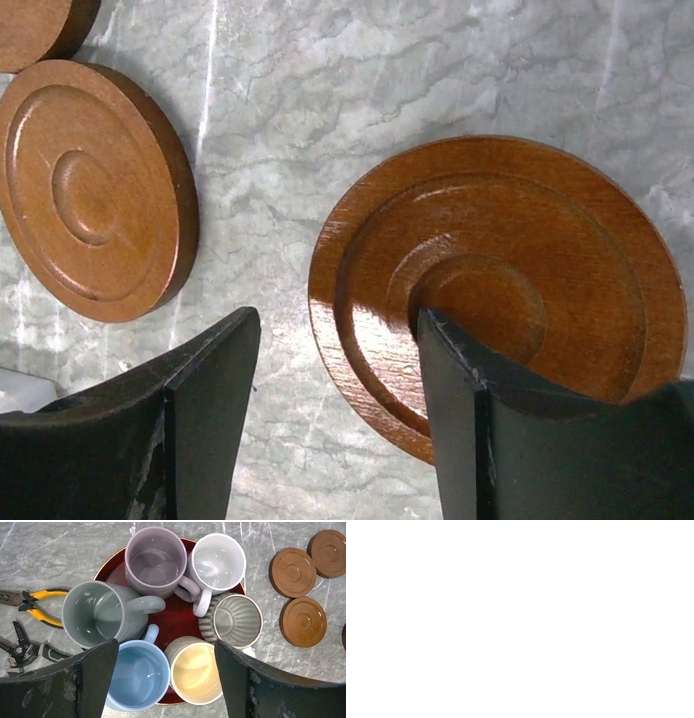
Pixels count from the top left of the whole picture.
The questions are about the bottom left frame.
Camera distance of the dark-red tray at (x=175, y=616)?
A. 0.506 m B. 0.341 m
B. 0.341 m
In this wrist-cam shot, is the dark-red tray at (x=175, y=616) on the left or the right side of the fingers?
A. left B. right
B. right
